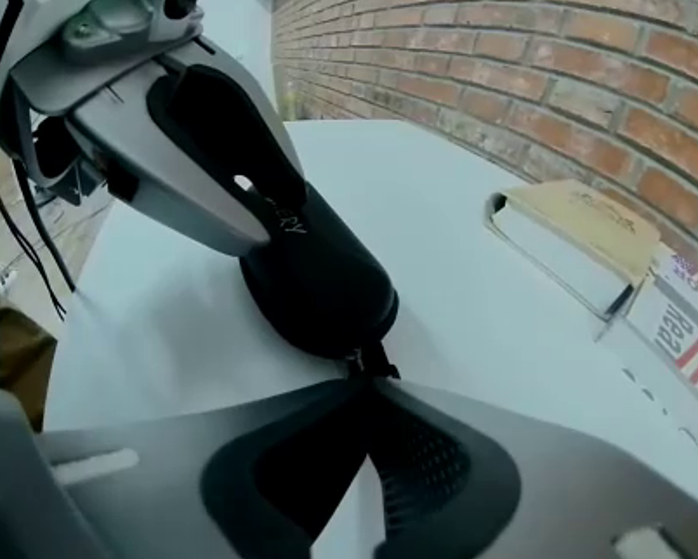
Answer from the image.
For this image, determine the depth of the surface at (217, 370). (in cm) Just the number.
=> 13.6
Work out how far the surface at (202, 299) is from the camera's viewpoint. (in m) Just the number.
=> 0.167
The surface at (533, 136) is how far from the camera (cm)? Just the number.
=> 33.7
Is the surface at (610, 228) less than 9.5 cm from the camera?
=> No
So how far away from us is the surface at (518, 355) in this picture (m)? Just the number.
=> 0.150
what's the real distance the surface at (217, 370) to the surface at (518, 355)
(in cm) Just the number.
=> 18.2
